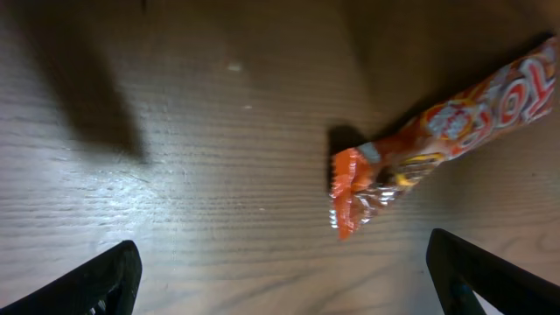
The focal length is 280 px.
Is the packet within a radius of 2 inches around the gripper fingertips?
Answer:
No
